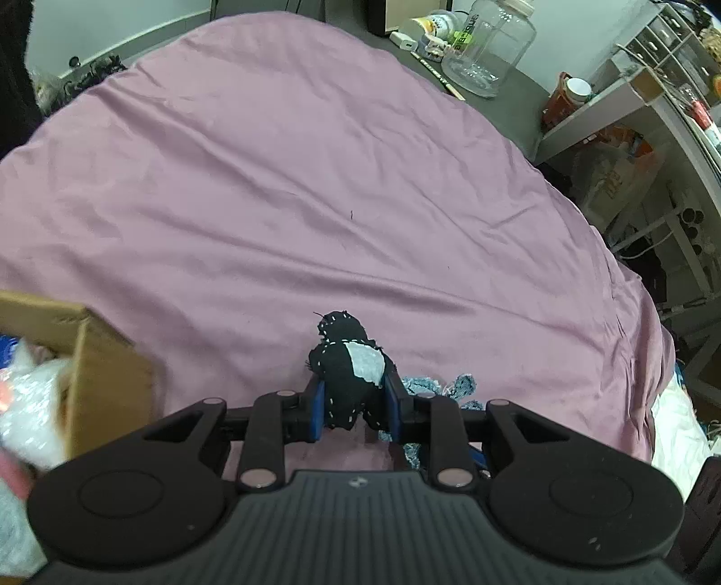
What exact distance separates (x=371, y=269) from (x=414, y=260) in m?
0.04

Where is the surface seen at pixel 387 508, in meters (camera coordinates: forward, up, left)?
(0.052, -0.038, -0.006)

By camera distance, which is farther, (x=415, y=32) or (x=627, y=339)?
(x=415, y=32)

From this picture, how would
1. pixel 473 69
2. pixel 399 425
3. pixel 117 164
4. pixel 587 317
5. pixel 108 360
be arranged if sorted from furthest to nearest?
pixel 473 69
pixel 587 317
pixel 117 164
pixel 108 360
pixel 399 425

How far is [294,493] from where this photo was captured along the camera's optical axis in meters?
0.06

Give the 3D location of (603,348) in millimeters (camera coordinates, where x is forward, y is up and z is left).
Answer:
(300, -55, -278)

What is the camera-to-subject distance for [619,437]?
10.97 inches

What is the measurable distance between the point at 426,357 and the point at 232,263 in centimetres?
15.2

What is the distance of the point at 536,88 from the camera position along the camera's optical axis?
610mm

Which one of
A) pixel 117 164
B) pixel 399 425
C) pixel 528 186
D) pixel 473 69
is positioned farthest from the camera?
pixel 473 69

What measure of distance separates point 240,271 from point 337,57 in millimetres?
317

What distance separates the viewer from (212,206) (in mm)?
231

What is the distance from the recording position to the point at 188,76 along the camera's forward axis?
0.894 ft

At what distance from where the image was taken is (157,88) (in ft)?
0.84

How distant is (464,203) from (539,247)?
0.10m

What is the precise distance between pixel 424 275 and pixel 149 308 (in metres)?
0.20

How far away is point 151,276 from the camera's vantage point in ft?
0.64

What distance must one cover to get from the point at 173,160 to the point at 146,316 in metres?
0.14

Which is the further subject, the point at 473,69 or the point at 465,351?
the point at 473,69

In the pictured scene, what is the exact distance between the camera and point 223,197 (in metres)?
0.24

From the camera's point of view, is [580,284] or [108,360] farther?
[580,284]

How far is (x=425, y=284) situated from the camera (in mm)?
260

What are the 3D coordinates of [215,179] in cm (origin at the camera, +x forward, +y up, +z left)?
(24.0, 9.6, 11.4)
